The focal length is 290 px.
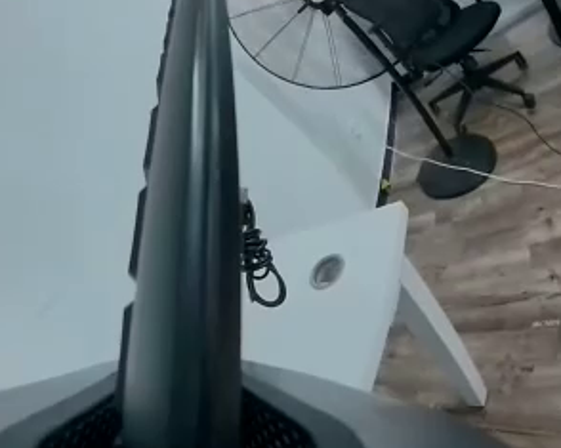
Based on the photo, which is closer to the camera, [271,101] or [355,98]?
[271,101]

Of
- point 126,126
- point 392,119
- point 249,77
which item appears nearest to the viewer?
point 126,126

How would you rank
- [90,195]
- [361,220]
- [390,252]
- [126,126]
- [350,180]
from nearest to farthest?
1. [390,252]
2. [361,220]
3. [90,195]
4. [126,126]
5. [350,180]

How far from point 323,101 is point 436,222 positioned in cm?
84.0

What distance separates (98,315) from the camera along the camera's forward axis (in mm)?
620

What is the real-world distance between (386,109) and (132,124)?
77.44 inches

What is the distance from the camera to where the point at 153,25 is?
37.76 inches

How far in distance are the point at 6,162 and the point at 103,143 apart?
0.959ft

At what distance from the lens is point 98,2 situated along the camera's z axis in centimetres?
81.0

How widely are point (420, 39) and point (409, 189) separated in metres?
0.873

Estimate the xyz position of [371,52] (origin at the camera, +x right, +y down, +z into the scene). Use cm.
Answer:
(42.0, -71.1, 116.9)

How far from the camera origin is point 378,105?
6.939ft

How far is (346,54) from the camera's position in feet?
3.831

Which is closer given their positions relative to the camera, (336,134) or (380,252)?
(380,252)

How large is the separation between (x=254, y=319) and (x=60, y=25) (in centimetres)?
114.0

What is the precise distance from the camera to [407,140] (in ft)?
6.605

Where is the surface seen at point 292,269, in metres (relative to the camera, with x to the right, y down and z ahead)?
(0.025, 0.085, 0.551)

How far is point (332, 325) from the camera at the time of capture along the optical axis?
40.5 centimetres

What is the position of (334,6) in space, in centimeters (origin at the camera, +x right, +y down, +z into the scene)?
(26.1, -82.4, 100.6)

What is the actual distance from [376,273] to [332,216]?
38.05 inches

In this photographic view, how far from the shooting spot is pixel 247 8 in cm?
102.4

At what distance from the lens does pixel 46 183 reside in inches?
23.23
